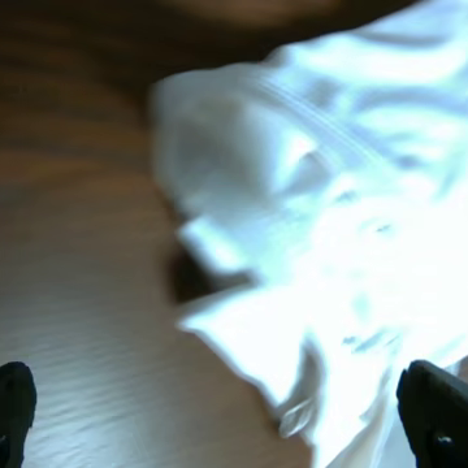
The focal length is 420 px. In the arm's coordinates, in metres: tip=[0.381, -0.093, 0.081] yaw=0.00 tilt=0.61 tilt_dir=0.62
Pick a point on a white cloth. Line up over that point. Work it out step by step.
White cloth: pixel (347, 148)
Going straight down, the gripper lands at: (106, 291)
Gap right in the picture ≈ 0.074 m
Gap up in the picture ≈ 0.058 m
Picture right, in the arm's axes = (cos(yaw), sin(yaw)) = (cos(0.00), sin(0.00)) = (1.000, 0.000)
Picture up, in the arm's axes = (-sin(yaw), cos(yaw)) = (0.000, 1.000)
Move = gap right * picture right + gap up * picture up = 0.074 * (1.000, 0.000) + 0.058 * (0.000, 1.000) = (0.074, 0.058) m
Goal = tip + move = (0.381, -0.093) + (0.074, 0.058) = (0.455, -0.035) m
Length of the move = sqrt(0.074^2 + 0.058^2) = 0.094 m
Lined up before moving (within 0.02 m)? 0.094 >= 0.02, so no
